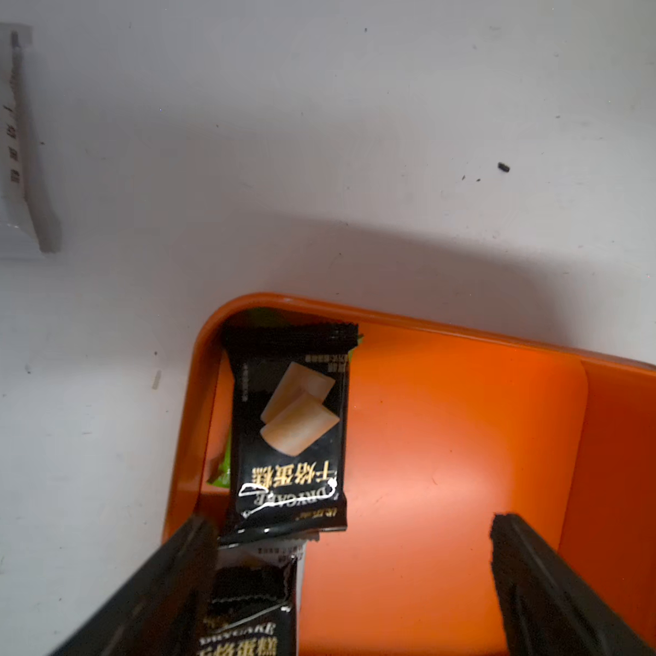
**Is the tool tip left of the black cookie packet at (290,365)?
1: No
2: Yes**
1

**How much higher or lower than the tool line is the black cookie packet at (290,365), as seen by the wrist camera?**
Up 0.5 inches

**how far away is the black cookie packet at (290,365) from the camera in this shot
1: 5.4 inches
2: 11.8 inches
3: 25.7 inches**
1

